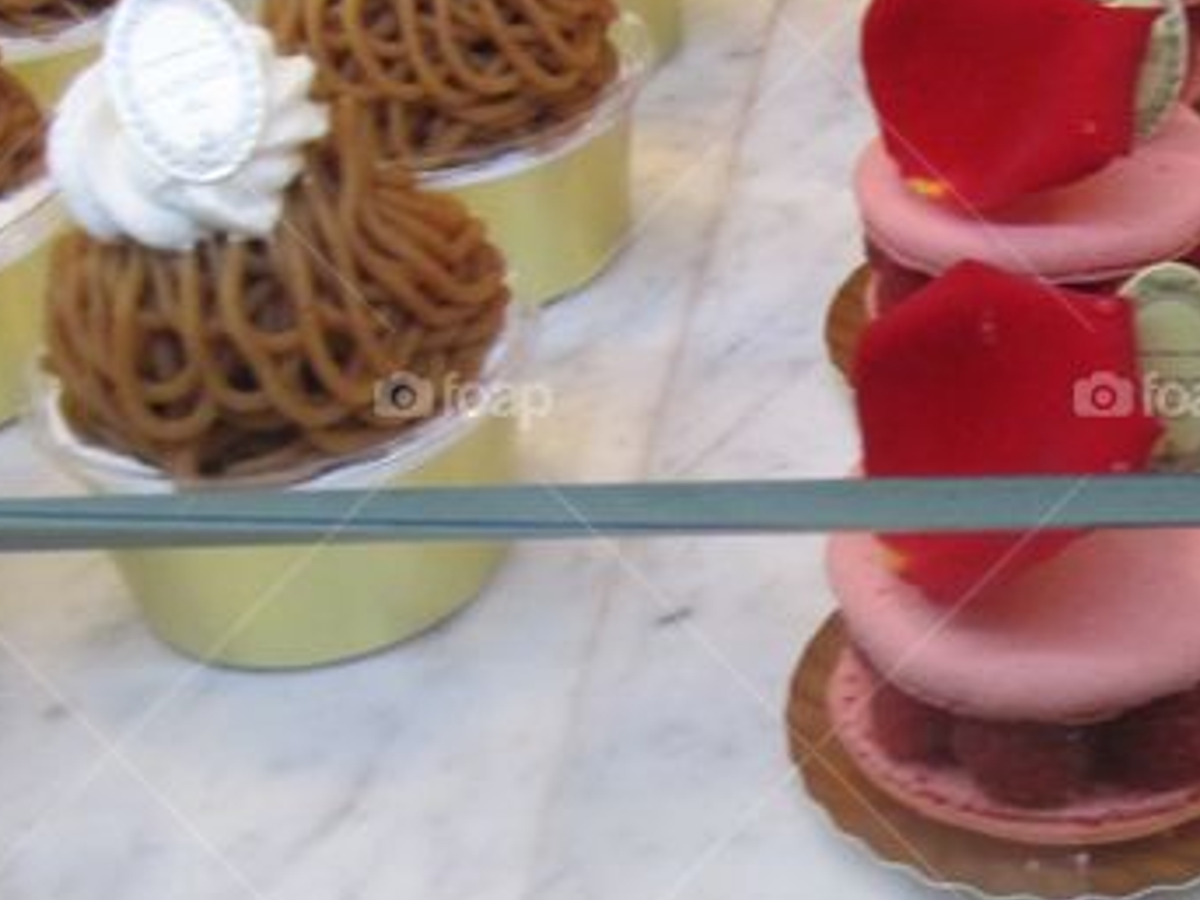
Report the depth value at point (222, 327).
60.3 centimeters
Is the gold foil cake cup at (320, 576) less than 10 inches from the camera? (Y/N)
N
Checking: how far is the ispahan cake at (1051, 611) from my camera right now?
54.5 centimeters
